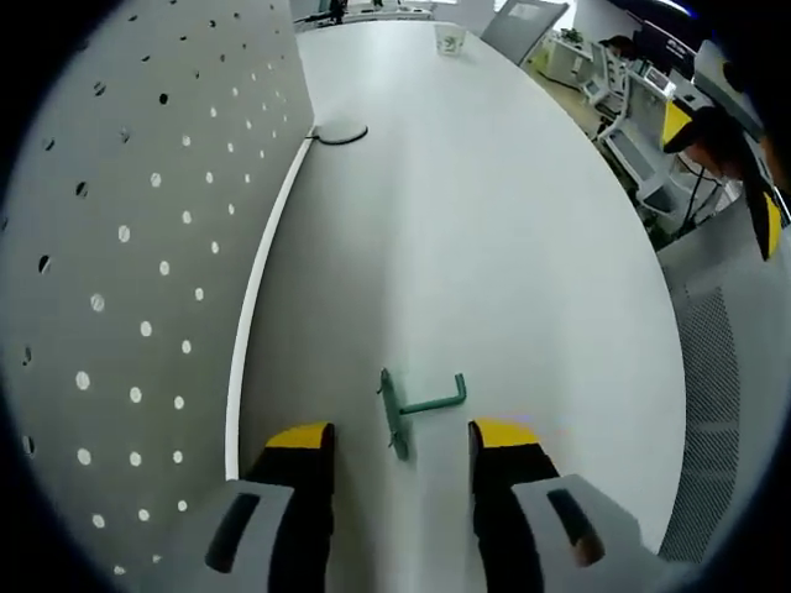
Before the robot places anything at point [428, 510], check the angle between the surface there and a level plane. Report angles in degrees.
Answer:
0°
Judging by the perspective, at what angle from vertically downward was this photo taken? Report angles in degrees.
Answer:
24°
